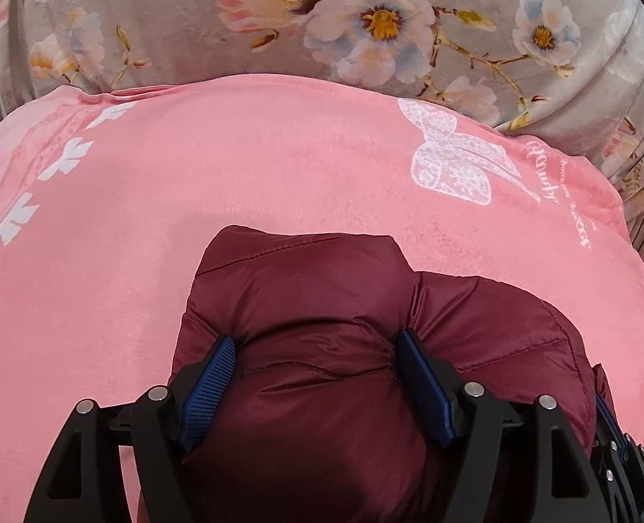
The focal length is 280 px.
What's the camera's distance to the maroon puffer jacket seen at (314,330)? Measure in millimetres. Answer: about 100 mm
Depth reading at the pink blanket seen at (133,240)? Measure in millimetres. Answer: about 206 mm
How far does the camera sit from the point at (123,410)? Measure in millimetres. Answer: about 63 mm
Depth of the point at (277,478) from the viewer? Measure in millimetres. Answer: about 64 mm
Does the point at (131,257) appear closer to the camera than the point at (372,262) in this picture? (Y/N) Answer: N
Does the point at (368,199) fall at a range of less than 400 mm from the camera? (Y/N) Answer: Y
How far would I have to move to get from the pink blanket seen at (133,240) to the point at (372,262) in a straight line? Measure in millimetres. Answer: about 210 mm
